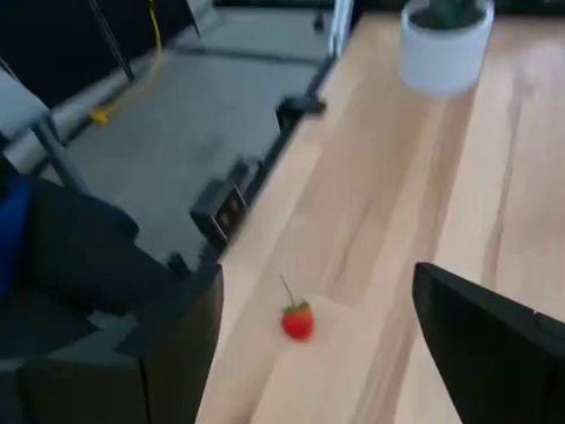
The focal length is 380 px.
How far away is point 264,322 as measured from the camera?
12.70 inches

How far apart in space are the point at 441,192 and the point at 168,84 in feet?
6.733

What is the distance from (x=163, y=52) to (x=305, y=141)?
2265 millimetres

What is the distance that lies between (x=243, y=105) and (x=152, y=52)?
0.891 metres

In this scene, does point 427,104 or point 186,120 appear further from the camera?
point 186,120

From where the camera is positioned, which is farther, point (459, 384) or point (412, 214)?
point (412, 214)

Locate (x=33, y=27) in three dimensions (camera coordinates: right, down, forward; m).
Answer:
(-1.235, -0.913, 1.863)

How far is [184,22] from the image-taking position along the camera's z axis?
238.5 cm

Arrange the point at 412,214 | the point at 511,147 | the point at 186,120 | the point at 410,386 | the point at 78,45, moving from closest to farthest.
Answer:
1. the point at 410,386
2. the point at 412,214
3. the point at 511,147
4. the point at 186,120
5. the point at 78,45

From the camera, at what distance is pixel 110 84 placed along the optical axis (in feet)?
7.362

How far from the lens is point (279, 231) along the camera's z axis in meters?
0.375

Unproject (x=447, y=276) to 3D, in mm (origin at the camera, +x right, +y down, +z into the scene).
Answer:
(41, 16, 94)

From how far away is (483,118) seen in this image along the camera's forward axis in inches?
16.35

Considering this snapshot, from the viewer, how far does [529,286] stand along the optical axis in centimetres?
29.9

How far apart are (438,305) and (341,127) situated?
37.9 centimetres

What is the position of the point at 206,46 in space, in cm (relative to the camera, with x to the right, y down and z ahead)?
(-46.3, -100.7, 231.1)

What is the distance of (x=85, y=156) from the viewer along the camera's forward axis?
1.872 meters

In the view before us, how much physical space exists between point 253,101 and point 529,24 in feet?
4.901

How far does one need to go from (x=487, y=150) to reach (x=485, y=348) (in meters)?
0.368

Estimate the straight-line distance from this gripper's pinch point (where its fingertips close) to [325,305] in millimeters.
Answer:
223

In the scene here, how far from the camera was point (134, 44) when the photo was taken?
7.338ft

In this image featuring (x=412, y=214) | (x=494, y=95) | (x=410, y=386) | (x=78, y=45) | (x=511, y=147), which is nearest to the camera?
(x=410, y=386)

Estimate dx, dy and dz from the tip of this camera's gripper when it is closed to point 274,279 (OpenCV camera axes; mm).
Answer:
(-17, 42, 236)

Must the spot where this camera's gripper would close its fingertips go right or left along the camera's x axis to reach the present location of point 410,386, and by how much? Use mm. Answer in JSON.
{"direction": "right", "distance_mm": 82}

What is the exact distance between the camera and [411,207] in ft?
1.194

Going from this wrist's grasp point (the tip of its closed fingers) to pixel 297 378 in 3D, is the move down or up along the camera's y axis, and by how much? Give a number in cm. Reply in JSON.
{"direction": "down", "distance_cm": 10.9}

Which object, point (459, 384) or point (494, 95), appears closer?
point (459, 384)
